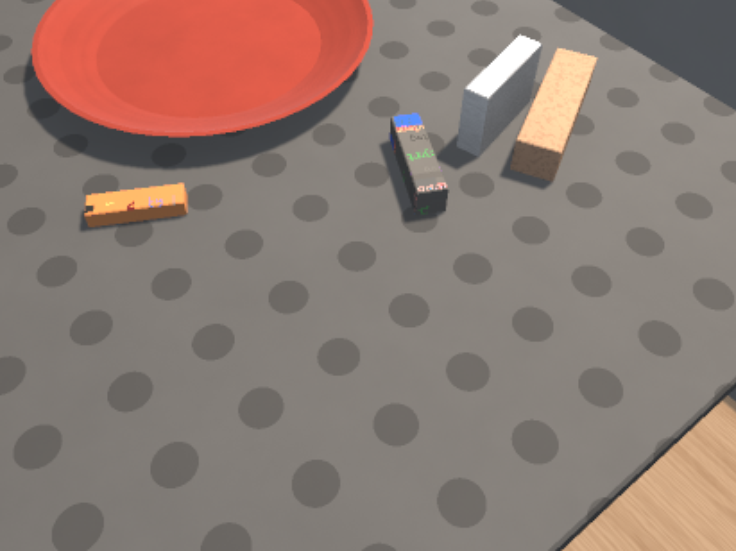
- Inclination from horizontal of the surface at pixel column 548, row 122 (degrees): 0
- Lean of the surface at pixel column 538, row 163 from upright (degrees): 0
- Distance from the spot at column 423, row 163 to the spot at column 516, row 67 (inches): 3.7
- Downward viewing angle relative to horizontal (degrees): 53
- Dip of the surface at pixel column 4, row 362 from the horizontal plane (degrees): 0
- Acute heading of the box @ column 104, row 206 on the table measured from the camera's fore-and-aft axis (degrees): 79
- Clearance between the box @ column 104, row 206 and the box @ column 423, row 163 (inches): 5.6
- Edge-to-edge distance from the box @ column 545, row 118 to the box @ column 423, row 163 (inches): 2.1
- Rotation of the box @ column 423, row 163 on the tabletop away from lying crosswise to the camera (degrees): 78
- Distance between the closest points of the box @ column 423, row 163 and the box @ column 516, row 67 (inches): 0.9
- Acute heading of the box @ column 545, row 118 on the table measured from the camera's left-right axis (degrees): 66
